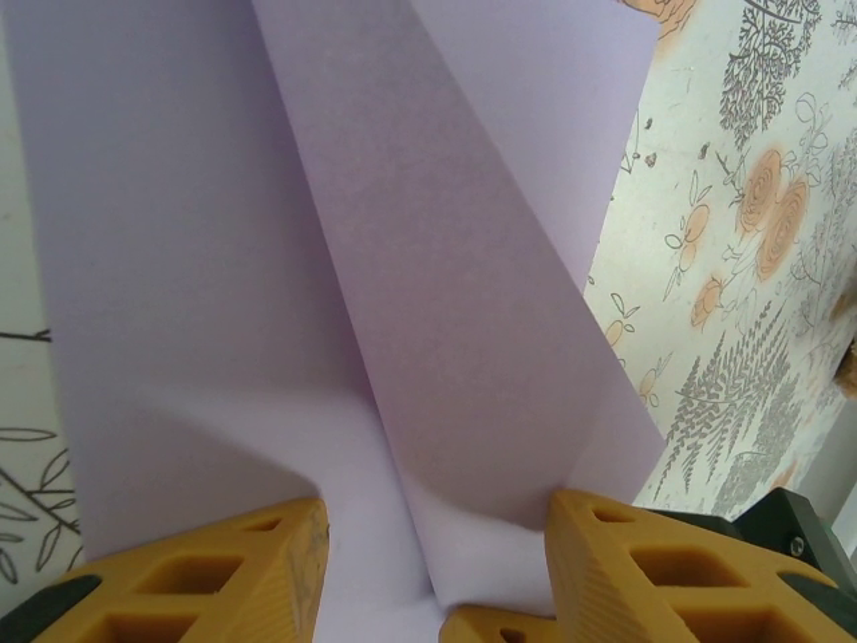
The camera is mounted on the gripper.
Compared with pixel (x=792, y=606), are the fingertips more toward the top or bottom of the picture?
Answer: top
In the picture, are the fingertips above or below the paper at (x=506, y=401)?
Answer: below
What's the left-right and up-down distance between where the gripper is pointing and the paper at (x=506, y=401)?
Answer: 11 mm right, 25 mm up
